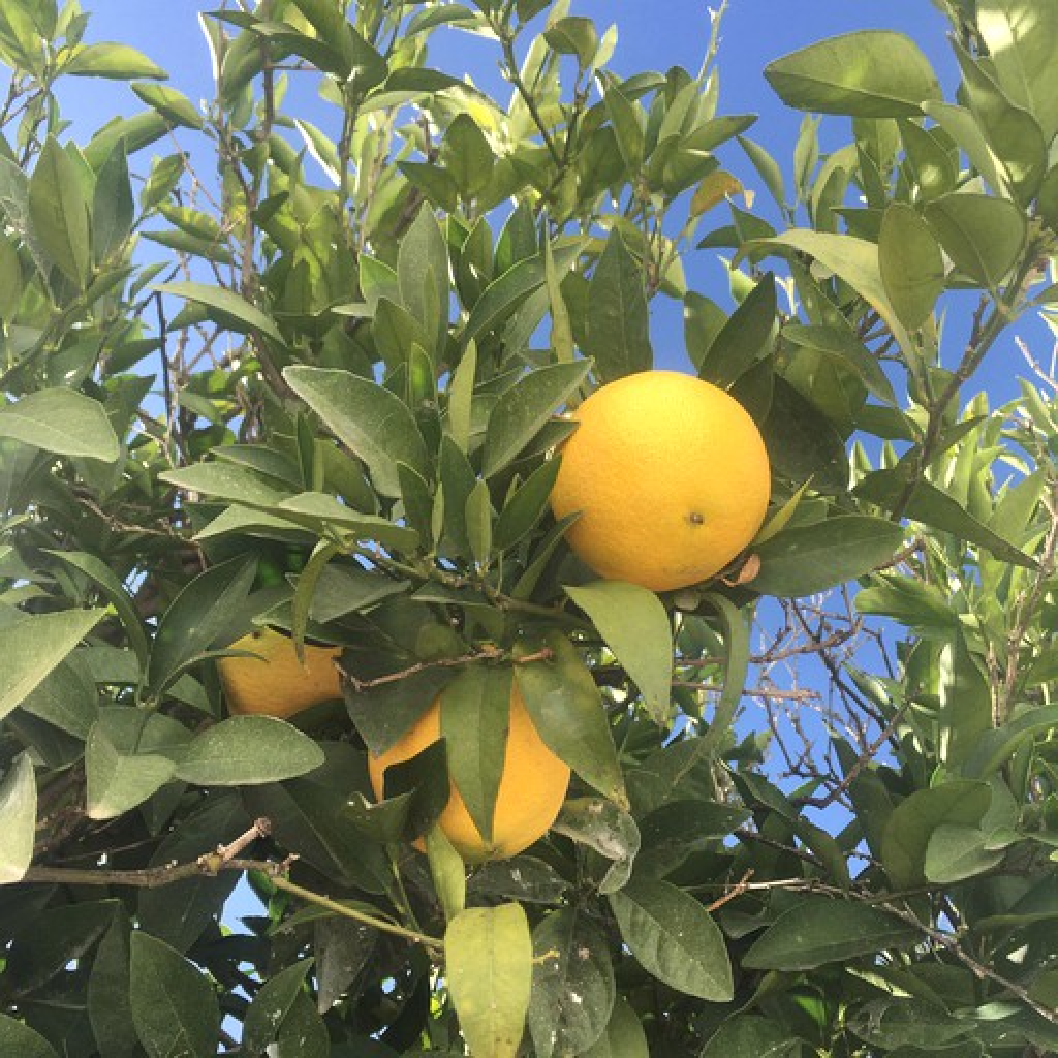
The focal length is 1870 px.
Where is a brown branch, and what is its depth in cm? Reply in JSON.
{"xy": [215, 868], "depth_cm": 67.7}
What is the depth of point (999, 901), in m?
0.892
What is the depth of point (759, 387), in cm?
78.9
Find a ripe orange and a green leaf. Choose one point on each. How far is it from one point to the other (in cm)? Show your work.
Ripe orange: at (662, 480), depth ≈ 70.5 cm
Green leaf: at (856, 75), depth ≈ 73.3 cm
Gap across the image ≈ 17.8 cm
Depth gap = 73.3 - 70.5 = 2.8 cm
Straight-line distance = √(gap across the image² + depth gap²) = √(17.8² + 2.8²) = 18.0 cm
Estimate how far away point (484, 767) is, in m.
0.696
